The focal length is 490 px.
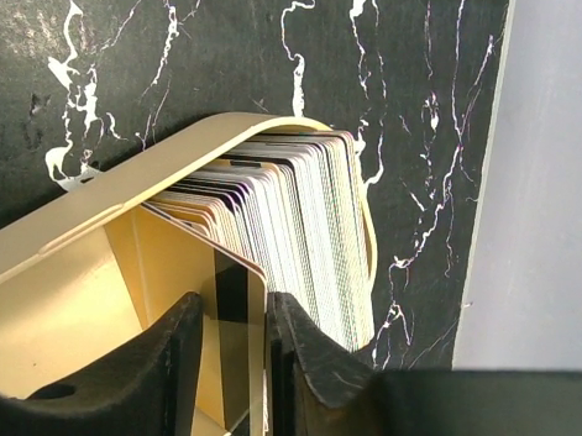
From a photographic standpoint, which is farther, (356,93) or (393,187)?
(393,187)

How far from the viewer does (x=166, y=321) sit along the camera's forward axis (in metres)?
0.111

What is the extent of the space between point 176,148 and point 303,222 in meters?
0.047

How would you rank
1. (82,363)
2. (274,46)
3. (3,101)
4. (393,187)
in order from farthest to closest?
(393,187)
(274,46)
(82,363)
(3,101)

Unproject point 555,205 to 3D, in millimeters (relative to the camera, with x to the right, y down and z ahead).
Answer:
(172, -8, 327)

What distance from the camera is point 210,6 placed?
178mm

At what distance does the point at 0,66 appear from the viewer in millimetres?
142

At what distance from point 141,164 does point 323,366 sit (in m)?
0.095

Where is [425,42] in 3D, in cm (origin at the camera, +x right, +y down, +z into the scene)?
(6.6, -8.7, 25.0)

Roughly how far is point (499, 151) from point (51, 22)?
29.5 centimetres

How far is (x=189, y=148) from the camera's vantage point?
15.1 cm

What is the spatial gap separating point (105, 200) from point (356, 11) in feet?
0.477

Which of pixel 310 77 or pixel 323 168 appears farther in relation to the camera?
pixel 310 77

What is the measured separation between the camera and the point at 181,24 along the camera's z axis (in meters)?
0.172

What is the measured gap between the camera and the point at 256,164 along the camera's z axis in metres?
0.154

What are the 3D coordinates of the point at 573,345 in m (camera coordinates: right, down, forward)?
(0.190, 0.086, 0.332)

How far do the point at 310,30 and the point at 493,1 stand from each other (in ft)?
0.415

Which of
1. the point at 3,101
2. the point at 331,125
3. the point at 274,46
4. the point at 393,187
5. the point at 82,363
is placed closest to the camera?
the point at 3,101

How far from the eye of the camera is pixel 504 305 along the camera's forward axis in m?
0.366

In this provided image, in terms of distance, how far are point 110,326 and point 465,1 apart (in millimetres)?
233

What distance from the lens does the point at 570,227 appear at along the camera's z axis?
322mm

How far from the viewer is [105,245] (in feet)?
0.552

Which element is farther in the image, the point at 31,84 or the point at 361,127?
the point at 361,127
